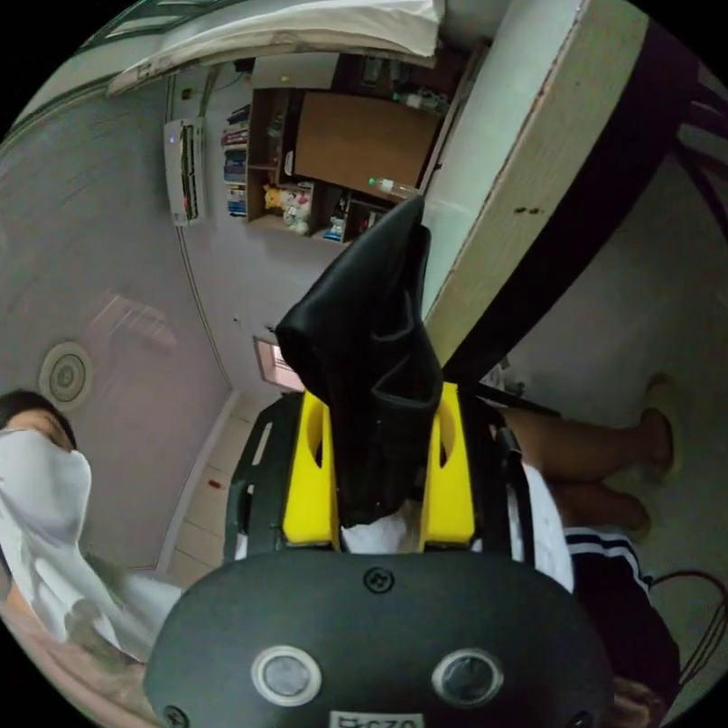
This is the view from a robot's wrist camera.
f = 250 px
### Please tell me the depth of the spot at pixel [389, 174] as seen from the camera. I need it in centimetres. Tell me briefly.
Measured from the camera, the spot at pixel [389, 174] is 126.7 cm away.

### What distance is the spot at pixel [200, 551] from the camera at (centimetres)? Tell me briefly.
From where the picture was taken, the spot at pixel [200, 551] is about 292.9 cm away.

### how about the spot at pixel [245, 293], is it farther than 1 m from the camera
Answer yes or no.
yes

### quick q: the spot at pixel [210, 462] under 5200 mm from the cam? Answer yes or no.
yes

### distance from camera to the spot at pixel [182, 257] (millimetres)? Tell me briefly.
The distance between the lens and the spot at pixel [182, 257] is 2512 mm.

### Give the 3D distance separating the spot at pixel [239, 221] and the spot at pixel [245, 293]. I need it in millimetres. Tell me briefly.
The spot at pixel [239, 221] and the spot at pixel [245, 293] are 883 mm apart.

